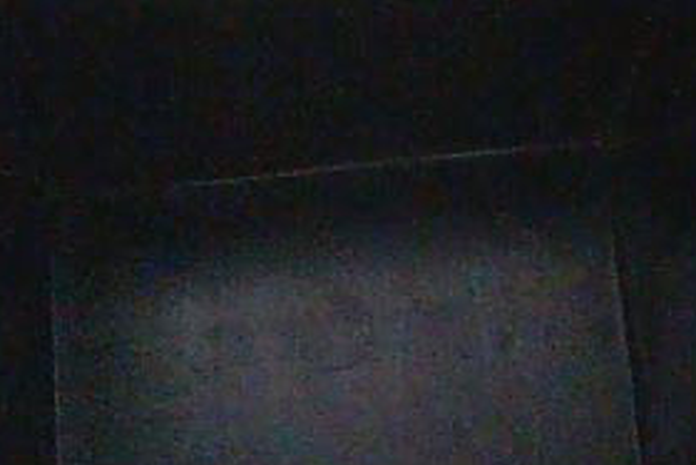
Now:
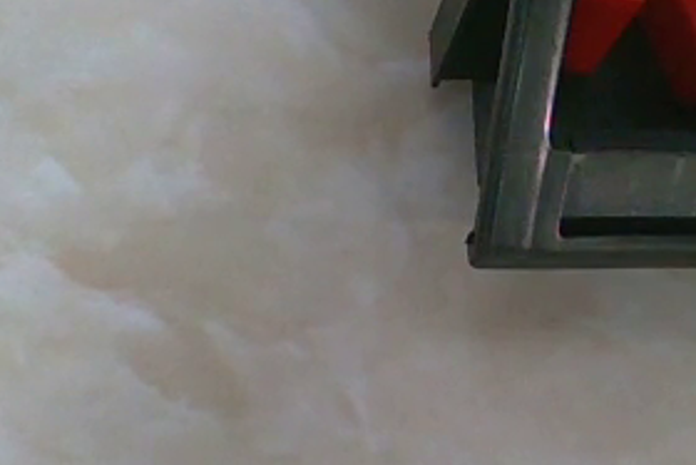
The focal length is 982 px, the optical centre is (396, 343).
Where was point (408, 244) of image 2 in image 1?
out of view
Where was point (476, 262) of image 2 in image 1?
out of view
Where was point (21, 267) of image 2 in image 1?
out of view
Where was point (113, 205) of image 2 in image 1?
out of view
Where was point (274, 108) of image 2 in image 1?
out of view
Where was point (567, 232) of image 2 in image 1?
out of view
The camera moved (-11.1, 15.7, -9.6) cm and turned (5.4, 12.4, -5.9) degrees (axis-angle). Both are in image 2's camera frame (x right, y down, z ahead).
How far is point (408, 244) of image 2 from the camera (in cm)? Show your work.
In image 1: out of view, so can't triangulate
Depth ≈ 21.6 cm
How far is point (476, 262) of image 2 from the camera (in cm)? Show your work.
In image 1: out of view, so can't triangulate
Depth ≈ 19.2 cm
